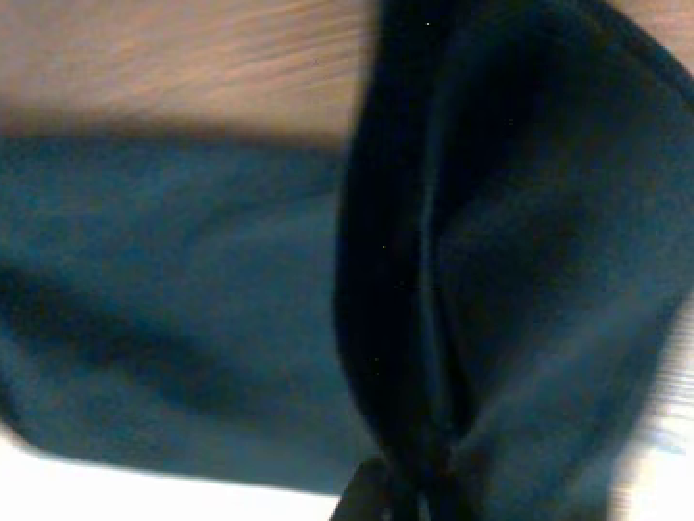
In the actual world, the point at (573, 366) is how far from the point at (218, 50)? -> 21.0 centimeters
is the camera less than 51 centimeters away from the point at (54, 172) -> yes
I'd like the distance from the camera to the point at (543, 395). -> 25.1 centimeters
